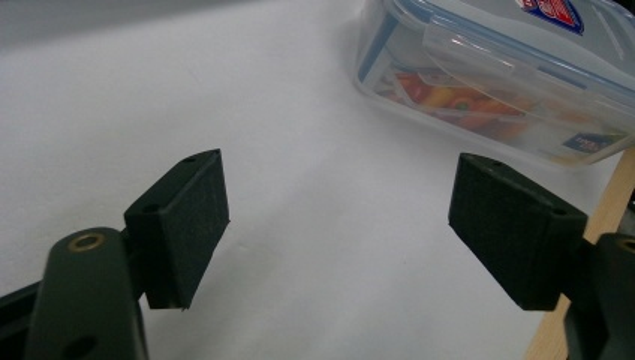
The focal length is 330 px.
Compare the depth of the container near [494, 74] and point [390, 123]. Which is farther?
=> My answer is point [390, 123].
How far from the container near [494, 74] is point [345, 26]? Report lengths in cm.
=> Best guess: 12.1 centimeters.
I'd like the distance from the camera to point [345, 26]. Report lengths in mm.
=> Its depth is about 242 millimeters.
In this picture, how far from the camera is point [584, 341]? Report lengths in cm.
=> Its depth is about 6.5 centimeters.
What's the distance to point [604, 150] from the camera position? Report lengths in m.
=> Looks like 0.205 meters.
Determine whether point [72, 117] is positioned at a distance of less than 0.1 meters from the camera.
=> No.
